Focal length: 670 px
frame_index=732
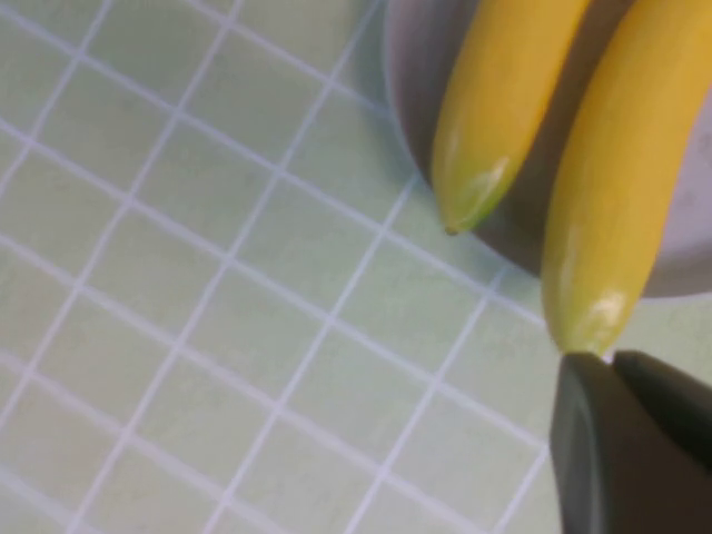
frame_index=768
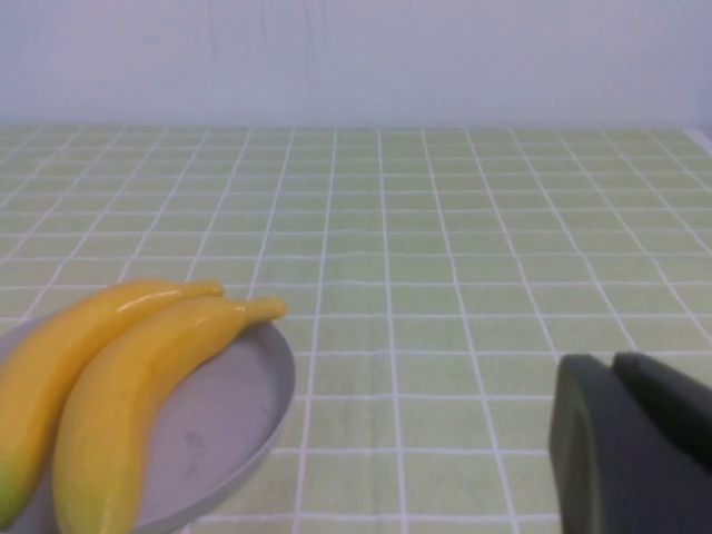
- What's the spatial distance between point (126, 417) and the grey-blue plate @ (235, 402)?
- 97 millimeters
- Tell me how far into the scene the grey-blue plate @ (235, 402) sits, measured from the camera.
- 379 millimeters
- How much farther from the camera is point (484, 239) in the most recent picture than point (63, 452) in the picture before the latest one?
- 273 millimeters
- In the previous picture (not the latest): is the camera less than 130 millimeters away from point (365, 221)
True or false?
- false
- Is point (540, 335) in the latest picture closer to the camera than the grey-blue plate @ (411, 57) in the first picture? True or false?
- false
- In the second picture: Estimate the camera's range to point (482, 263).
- 517 millimeters
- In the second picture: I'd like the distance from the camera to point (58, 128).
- 783 millimeters
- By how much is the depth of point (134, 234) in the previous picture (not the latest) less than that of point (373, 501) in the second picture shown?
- 47 millimeters
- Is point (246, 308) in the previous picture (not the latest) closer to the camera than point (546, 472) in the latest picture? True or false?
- true
